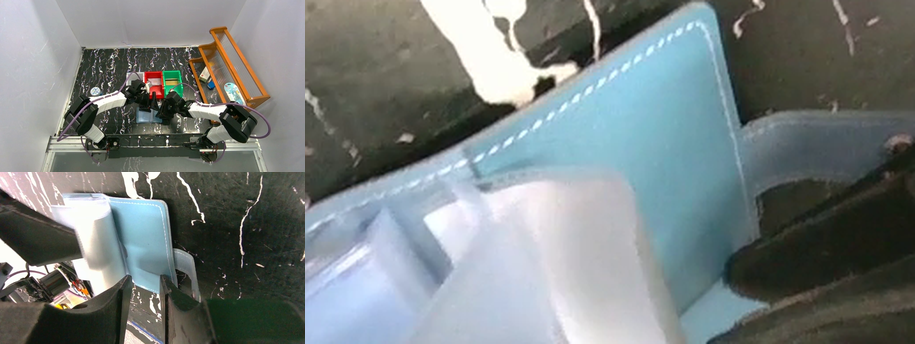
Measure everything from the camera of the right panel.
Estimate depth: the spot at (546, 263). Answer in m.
0.15 m

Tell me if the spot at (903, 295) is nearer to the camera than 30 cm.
yes

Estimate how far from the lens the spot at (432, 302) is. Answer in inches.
6 in

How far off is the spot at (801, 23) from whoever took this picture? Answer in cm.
19 cm

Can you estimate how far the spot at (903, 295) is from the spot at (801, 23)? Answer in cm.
8 cm

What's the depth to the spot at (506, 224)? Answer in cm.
15 cm

